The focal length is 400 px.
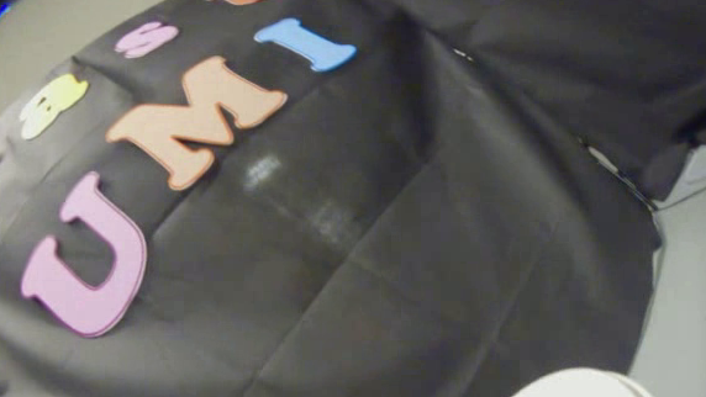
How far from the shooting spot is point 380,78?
101.1cm

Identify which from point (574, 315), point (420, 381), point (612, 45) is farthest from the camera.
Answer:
point (612, 45)

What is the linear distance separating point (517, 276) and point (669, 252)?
16.00 inches

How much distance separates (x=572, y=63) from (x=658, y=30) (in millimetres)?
276

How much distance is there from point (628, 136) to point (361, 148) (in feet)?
2.468

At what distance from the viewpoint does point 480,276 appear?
0.774 metres

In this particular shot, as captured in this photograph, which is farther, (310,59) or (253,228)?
(310,59)

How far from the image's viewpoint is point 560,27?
0.934 meters

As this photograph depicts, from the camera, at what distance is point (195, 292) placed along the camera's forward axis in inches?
27.50

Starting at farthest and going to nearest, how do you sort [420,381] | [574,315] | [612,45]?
[612,45]
[574,315]
[420,381]

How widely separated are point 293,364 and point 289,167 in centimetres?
43.8

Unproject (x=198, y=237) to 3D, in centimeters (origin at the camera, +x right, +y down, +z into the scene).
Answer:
(-30.2, 6.3, 74.4)

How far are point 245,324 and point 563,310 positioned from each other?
65.4 cm

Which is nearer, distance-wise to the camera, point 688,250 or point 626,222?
point 688,250

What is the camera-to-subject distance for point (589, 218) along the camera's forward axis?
86.0 cm

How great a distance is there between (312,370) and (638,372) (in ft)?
2.061

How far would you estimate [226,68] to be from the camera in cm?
94.5

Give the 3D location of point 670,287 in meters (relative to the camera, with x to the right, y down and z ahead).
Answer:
(0.667, 0.185, 0.646)

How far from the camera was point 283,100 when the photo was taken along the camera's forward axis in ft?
2.994

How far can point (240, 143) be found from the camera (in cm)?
84.9

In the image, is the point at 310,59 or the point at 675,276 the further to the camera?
the point at 310,59

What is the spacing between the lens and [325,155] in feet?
2.846

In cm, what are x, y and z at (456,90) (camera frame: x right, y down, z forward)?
(24.9, -34.4, 104.7)
